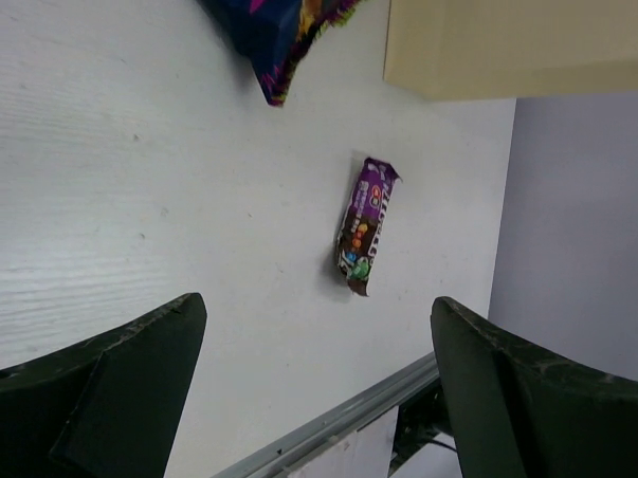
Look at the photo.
Could you tell me how far to the left or right the large dark purple packet @ (358, 238) is from the fingers? Report lengths in centimeters. right 2.9
How far apart are the jaw tips and the candy bag @ (273, 32)? Report lengths in centimeters. Leave out the unit. 18.2
Tell me the distance from the camera to the large dark purple packet @ (358, 238). Report lengths in centimeters. Leave out the unit. 38.1
